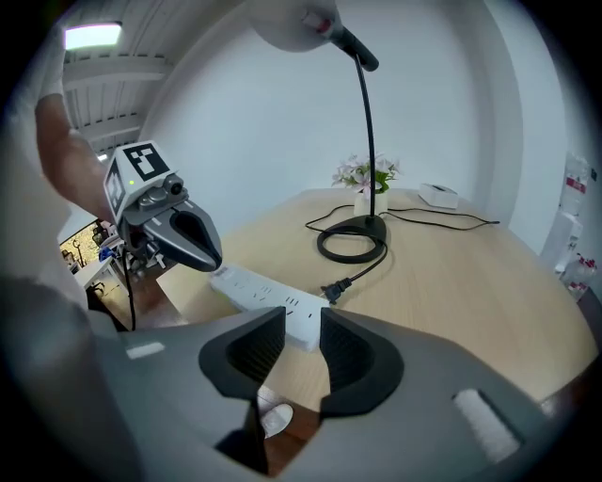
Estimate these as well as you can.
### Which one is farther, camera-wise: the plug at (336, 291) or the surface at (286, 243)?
surface at (286, 243)

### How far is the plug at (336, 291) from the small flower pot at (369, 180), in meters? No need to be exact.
0.30

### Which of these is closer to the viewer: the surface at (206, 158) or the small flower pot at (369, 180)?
small flower pot at (369, 180)

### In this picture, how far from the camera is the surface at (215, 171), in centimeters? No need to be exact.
132

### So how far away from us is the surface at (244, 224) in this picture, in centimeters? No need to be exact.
52

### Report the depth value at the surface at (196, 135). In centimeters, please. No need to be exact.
118

